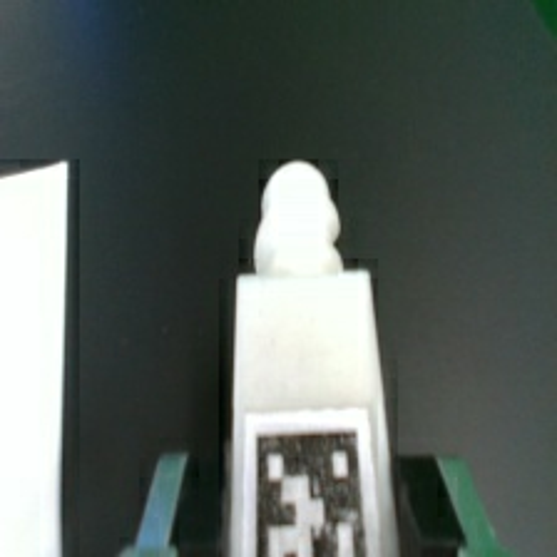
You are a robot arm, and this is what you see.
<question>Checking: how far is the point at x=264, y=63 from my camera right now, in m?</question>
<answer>0.19 m</answer>
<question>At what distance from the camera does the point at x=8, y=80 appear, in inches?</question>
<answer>7 in</answer>
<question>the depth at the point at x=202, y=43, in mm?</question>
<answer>194 mm</answer>
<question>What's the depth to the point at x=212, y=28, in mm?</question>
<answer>198 mm</answer>
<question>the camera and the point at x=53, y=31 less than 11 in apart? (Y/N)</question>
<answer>Y</answer>
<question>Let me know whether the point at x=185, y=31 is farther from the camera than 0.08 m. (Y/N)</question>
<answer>Y</answer>
